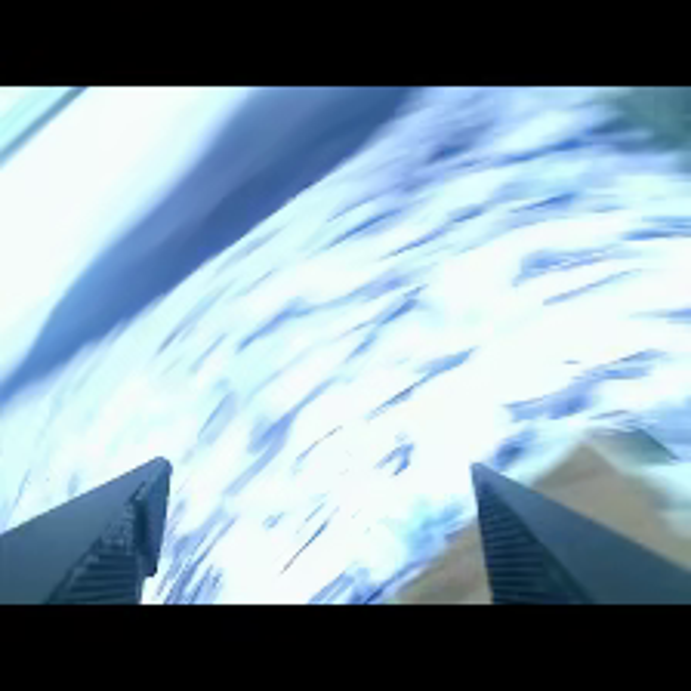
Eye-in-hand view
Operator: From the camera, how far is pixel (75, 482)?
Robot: 0.651 metres.
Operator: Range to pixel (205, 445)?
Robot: 0.627 metres.
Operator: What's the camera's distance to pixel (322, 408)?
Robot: 0.597 metres.
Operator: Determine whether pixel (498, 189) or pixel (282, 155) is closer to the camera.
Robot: Pixel (498, 189).
